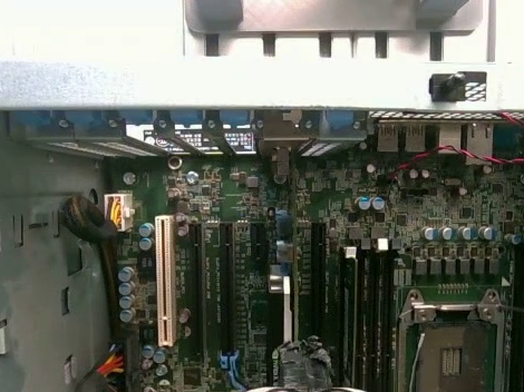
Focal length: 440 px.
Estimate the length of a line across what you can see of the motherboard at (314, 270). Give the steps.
True span ~ 27.4 cm
Opposite edges: (118, 268), (515, 273)
Span in the image = sqrt((515 - 118)**2 + (273 - 268)**2) = 397 px
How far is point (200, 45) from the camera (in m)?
0.30
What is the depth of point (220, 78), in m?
0.14
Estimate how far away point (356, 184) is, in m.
0.30
